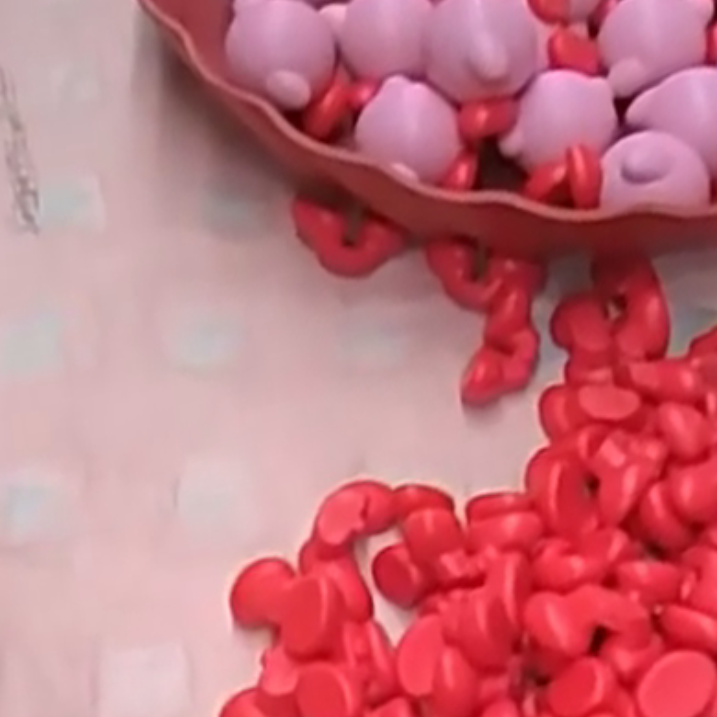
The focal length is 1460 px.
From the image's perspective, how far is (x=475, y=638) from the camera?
28.8 cm

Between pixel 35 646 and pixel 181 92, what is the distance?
0.160 meters

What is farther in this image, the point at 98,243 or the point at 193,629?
the point at 98,243

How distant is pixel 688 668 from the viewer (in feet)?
0.924

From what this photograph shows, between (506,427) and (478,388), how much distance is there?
0.038 feet

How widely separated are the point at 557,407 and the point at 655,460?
1.26 inches

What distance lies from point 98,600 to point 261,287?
0.309 feet

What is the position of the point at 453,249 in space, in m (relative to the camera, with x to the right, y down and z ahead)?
(0.024, -0.028, 0.369)

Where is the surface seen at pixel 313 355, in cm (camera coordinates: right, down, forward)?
(-1.1, -0.1, 36.8)

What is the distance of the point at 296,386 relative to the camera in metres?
0.364

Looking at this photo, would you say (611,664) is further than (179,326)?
No

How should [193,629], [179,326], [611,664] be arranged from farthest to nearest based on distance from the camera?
[179,326] > [193,629] > [611,664]

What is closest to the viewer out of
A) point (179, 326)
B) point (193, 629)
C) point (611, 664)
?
point (611, 664)

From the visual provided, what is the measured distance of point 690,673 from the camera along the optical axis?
11.07 inches

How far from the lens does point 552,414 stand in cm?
35.1

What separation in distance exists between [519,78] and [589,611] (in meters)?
0.145

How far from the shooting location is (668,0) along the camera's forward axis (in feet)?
1.310

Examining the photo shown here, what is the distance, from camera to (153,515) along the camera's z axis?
13.55 inches

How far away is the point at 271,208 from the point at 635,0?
0.114 metres

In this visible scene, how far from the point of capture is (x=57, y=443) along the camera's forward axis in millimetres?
354

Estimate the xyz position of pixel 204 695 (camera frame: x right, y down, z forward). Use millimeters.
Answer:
(-33, 74, 317)

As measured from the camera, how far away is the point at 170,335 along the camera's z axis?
1.232 feet
